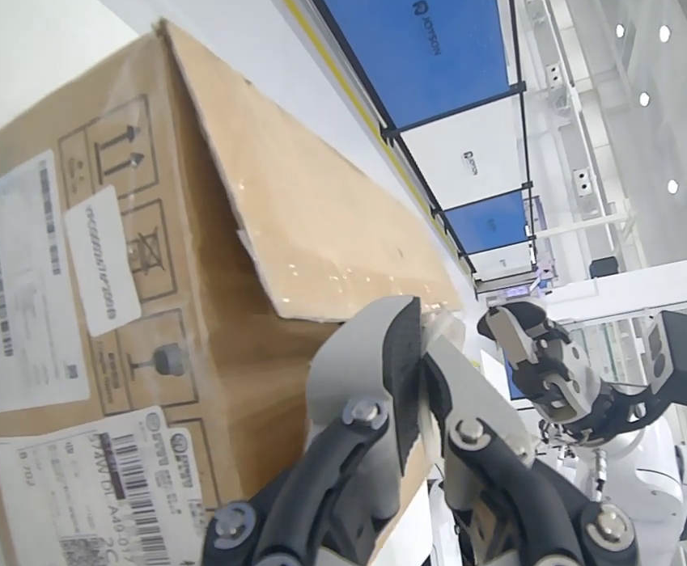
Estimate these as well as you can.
Input: Does point (398, 444) or point (621, 118) sit farther from the camera?
Output: Point (621, 118).
Input: What's the z-distance of point (405, 387) from the camera?
Output: 10.7 centimetres.
Input: Depth to point (416, 230), please.
Output: 38.3 centimetres.
Input: distance from camera to point (645, 201)?
Output: 553.2 centimetres.
Input: Checking: how far is point (167, 197) from my camera right now?
Output: 14.5 centimetres.
Input: Give me the range from the camera to point (406, 78).
Output: 271.9 centimetres.
Input: Based on this photo, what's the distance between point (406, 78) and point (405, 387)?
Output: 300.3 centimetres.
Input: Distance, point (621, 118) to point (398, 444)?
Output: 781.4 centimetres.
